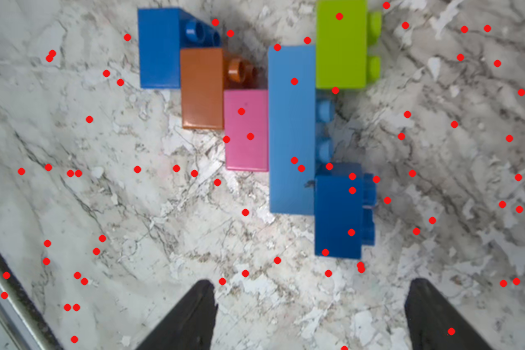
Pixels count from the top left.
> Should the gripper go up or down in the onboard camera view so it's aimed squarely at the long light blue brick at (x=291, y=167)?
Up
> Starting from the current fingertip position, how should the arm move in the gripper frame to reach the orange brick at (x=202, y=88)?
Left: 1.7 inches / up: 2.1 inches / forward: 1.9 inches
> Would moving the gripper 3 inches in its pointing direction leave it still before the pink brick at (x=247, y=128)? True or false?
False
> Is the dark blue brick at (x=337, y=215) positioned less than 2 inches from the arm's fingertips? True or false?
True
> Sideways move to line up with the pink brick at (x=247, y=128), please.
Left: 0.9 inches
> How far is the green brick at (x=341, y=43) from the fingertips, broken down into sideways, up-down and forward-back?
Right: 0.5 inches / up: 2.8 inches / forward: 1.8 inches
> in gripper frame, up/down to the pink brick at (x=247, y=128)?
Up: 1.6 inches
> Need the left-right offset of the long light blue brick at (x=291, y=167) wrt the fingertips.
Left: 0.2 inches
